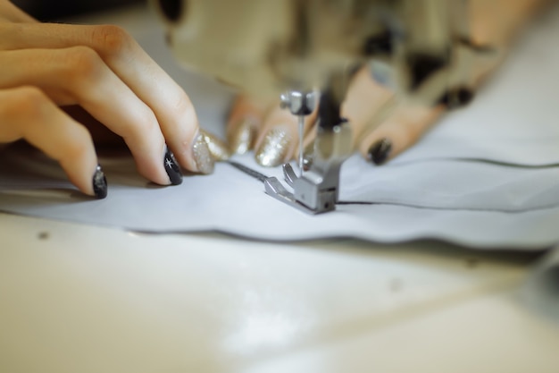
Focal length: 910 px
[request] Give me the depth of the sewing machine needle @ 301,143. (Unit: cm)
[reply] 31.7 cm
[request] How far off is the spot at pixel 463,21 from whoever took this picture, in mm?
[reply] 280 mm
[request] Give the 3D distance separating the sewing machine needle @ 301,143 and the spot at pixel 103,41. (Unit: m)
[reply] 0.081 m
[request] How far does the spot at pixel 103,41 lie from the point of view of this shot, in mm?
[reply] 328 mm
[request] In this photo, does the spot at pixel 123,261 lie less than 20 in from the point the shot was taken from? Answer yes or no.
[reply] yes
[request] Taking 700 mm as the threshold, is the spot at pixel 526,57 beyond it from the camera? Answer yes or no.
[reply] no
